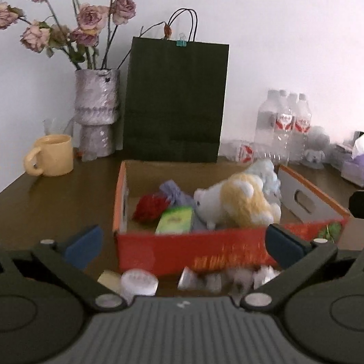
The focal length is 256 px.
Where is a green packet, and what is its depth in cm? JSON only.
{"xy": [175, 221], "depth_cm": 36.4}
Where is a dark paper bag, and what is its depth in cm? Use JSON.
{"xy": [174, 102], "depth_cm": 64.1}
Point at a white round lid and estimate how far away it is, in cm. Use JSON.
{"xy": [139, 283], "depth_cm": 25.1}
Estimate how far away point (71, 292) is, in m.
0.062
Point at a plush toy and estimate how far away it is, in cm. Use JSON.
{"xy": [236, 204], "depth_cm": 34.7}
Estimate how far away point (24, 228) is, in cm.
34.5
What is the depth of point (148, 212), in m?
0.391
